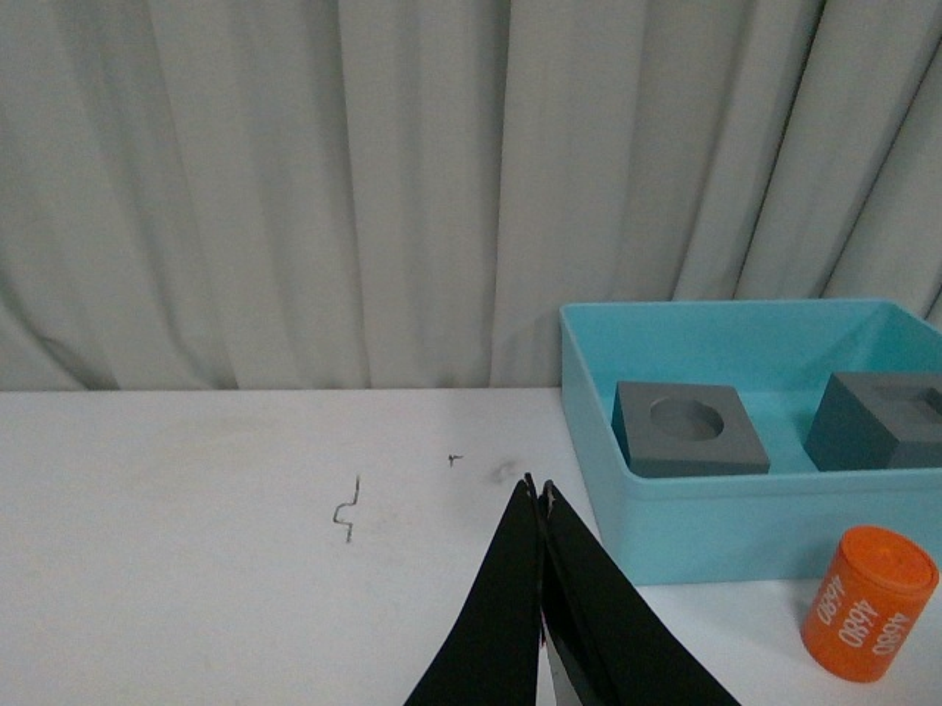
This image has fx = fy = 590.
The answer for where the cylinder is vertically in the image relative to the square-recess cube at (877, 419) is down.
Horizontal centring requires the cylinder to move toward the left.
